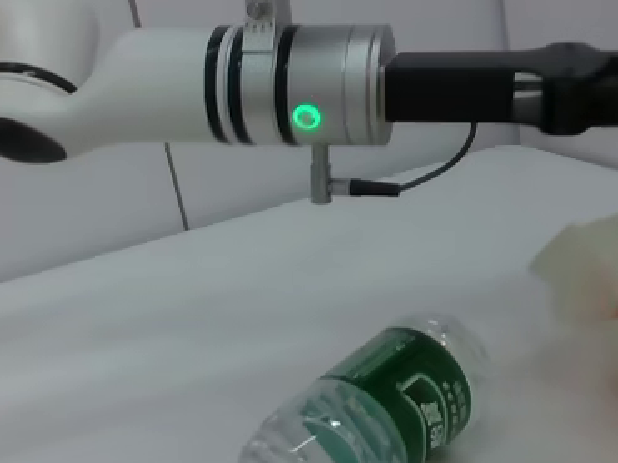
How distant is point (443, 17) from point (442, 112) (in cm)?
53.1

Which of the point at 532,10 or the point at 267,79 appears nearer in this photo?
the point at 267,79

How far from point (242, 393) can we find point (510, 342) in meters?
0.156

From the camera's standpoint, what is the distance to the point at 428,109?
0.469 metres

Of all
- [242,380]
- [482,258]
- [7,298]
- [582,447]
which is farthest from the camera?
[7,298]

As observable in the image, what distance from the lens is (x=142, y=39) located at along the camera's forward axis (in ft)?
1.625

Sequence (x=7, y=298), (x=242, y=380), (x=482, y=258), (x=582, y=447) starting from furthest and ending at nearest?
(x=7, y=298) → (x=482, y=258) → (x=242, y=380) → (x=582, y=447)

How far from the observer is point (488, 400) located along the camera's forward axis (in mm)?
512

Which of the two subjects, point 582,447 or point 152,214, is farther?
point 152,214

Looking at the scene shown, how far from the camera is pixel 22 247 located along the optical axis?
900mm

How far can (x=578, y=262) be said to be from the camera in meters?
0.549

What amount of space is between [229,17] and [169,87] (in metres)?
0.447

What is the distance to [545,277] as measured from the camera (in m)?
0.531

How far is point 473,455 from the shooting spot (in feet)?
1.520

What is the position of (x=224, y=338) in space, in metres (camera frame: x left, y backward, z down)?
(0.056, -0.661, 0.071)

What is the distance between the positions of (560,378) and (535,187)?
36.2cm

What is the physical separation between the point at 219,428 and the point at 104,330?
206 millimetres

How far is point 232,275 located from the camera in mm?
782

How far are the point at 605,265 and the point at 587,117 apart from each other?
0.428 ft

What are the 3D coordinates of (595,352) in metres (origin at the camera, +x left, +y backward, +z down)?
(-0.152, -0.540, 0.064)

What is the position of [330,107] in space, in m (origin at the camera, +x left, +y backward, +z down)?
(-0.010, -0.473, -0.058)

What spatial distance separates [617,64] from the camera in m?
0.452

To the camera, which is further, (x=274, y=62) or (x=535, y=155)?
(x=535, y=155)
